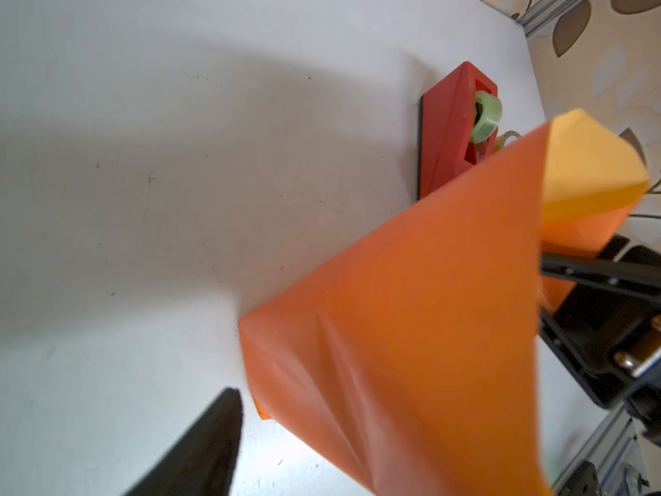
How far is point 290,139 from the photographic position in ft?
0.82

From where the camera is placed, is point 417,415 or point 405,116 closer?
point 417,415

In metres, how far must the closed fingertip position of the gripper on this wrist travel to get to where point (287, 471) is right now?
0.15

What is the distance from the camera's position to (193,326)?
19.0 centimetres

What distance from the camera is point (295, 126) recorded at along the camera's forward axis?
0.837ft

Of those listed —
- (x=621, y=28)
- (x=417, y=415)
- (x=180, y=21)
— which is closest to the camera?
(x=417, y=415)

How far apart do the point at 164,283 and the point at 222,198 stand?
69 mm

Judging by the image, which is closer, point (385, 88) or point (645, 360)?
point (645, 360)

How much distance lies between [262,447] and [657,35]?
0.80m

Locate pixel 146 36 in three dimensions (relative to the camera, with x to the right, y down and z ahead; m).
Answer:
(-0.135, -0.145, 0.206)

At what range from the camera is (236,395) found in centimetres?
9.0

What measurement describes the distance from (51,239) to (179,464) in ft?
0.56

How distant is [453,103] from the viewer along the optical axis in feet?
0.97

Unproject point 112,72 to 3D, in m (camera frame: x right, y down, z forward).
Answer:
(-0.149, -0.112, 0.192)

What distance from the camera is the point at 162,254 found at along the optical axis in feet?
0.62

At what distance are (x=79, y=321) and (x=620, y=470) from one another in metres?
0.76

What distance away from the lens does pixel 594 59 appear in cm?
52.2

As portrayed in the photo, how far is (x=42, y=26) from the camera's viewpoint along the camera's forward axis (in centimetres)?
17.8

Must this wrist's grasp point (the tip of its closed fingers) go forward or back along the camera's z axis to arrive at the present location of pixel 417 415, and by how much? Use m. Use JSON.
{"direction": "back", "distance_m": 0.025}

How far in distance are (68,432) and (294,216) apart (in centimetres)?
18.5

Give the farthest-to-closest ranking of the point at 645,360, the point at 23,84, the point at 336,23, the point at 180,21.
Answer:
the point at 336,23, the point at 180,21, the point at 23,84, the point at 645,360

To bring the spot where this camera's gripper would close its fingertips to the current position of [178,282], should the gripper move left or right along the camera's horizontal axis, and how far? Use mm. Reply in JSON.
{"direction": "left", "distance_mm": 105}

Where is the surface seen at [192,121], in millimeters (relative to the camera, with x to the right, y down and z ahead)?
(-104, -89, 212)

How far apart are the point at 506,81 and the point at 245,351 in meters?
0.58

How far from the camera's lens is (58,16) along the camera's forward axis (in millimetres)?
183

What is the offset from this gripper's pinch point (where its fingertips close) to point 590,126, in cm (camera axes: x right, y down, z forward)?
(9.0, -9.1, 0.0)

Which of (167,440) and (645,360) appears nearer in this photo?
(645,360)
